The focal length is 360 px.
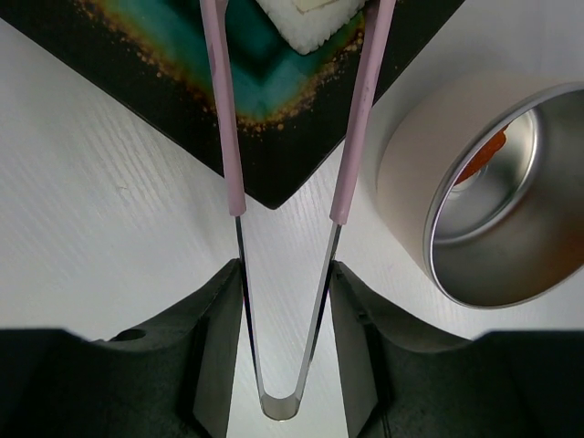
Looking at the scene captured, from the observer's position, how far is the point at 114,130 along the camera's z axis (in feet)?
0.542

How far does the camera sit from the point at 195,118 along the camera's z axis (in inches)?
5.87

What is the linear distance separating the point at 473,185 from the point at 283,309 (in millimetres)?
149

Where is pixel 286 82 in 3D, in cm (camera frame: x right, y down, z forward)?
(-0.3, -6.2, 15.9)

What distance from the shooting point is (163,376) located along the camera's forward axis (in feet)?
0.173

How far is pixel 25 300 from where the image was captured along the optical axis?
19.7cm

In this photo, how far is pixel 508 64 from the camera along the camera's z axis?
0.632 feet

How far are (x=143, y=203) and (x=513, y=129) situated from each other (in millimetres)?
218

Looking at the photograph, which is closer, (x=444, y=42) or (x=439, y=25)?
(x=439, y=25)

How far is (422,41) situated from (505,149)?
0.107 m

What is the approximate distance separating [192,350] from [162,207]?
13.4cm

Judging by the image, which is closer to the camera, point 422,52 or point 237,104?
point 237,104

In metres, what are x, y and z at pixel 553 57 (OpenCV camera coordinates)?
(0.145, -0.092, 0.197)

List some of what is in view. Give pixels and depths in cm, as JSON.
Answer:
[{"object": "white block", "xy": [306, 23], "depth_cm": 14.1}, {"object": "teal tray", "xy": [274, 155], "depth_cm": 16.5}, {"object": "lunch box", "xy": [411, 173], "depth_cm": 17.4}]

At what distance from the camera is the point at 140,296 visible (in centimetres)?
21.2

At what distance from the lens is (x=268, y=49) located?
154 millimetres

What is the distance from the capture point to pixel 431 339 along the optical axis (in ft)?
0.226

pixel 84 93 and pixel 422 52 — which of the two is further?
pixel 422 52
